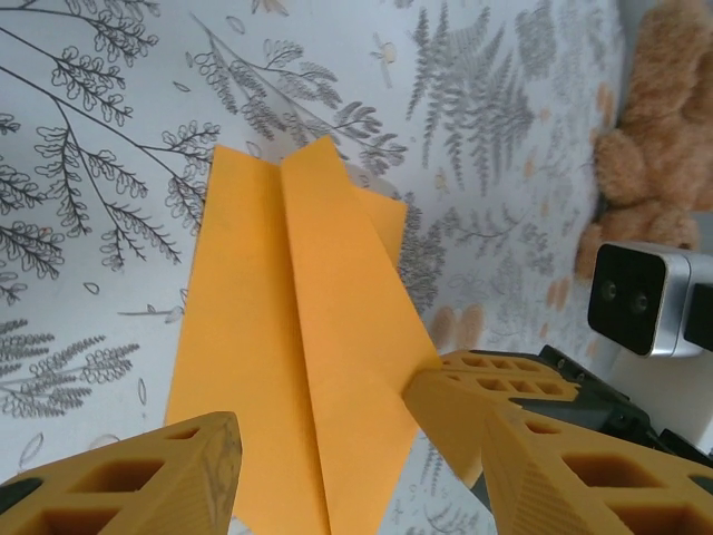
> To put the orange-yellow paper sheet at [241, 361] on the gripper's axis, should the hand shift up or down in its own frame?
You'd move down.
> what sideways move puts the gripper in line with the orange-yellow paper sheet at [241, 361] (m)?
That's 0.042 metres left.
